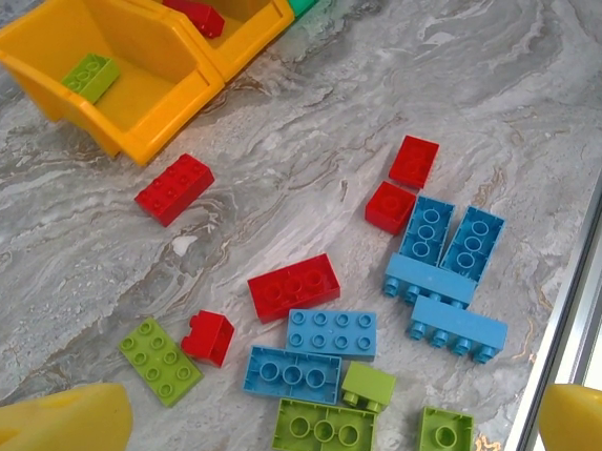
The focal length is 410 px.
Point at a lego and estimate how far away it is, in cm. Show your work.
Position in the image: (331, 333)
Edges: (287, 330), (376, 336)
Size in pixels = √((376 - 287)² + (336 - 330)²) = 89 px
True size ≈ 6.4 cm
Distance = focal length × true size / size in pixels = 410 × 6.4 / 89 = 29.5 cm
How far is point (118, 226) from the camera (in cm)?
36.6
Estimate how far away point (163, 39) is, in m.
0.39
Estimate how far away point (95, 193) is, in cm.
38.4
